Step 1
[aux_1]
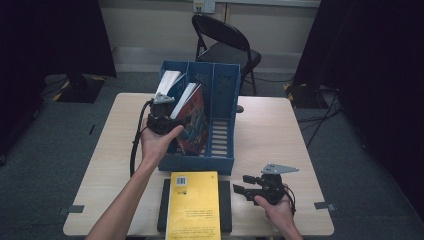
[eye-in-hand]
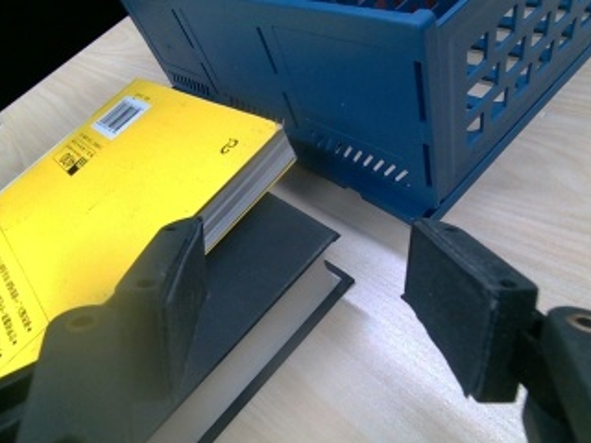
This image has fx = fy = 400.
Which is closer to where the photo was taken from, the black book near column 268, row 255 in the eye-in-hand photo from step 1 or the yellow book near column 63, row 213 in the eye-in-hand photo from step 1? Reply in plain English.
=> That would be the black book.
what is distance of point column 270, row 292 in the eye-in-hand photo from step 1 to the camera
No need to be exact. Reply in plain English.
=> Close to 14 centimetres.
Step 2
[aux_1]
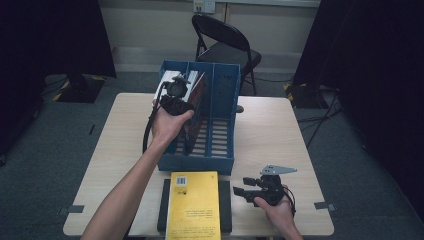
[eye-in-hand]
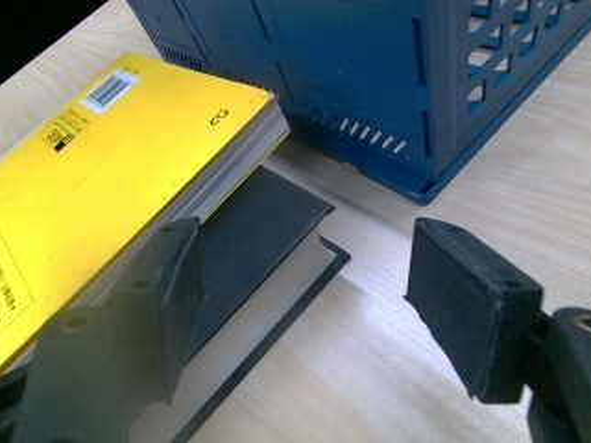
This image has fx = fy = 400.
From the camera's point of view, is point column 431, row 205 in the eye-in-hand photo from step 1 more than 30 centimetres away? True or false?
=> false
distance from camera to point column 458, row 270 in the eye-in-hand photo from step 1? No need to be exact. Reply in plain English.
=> 8 centimetres.
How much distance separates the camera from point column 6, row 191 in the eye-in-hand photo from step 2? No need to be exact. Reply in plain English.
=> The camera is 19 centimetres from point column 6, row 191 in the eye-in-hand photo from step 2.
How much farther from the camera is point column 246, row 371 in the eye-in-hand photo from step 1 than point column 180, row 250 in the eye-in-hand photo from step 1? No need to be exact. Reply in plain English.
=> I'd say 7 centimetres.
